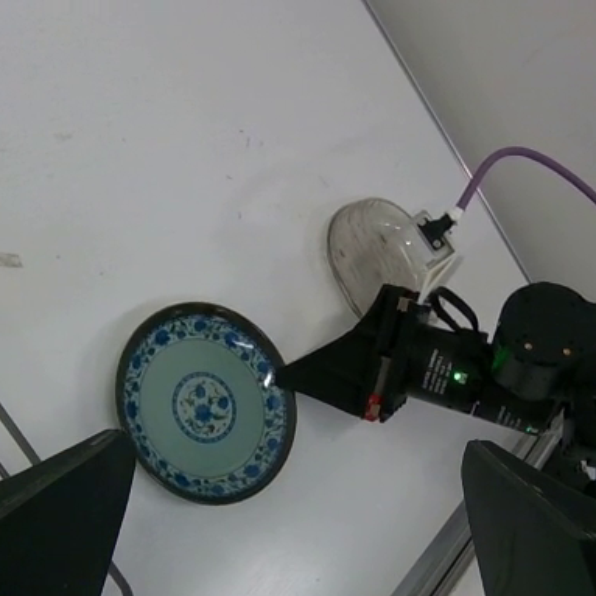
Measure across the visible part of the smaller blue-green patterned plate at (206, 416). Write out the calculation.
Real size ≈ 15.0 cm
Edge pixels: (161, 311), (252, 493)
Size in the image = sqrt((252 - 161)^2 + (493 - 311)^2) = 203 px
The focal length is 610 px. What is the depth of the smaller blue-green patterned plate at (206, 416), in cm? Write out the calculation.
Depth = focal length * real size / size in the image = 610 * 15.0 / 203 = 45.1 cm
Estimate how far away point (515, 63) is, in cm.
72.8
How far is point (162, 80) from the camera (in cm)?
52.1
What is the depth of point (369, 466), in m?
0.55
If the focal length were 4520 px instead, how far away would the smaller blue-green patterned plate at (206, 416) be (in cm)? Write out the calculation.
Depth = focal length * real size / size in the image = 4520 * 15.0 / 203 = 334.0 cm
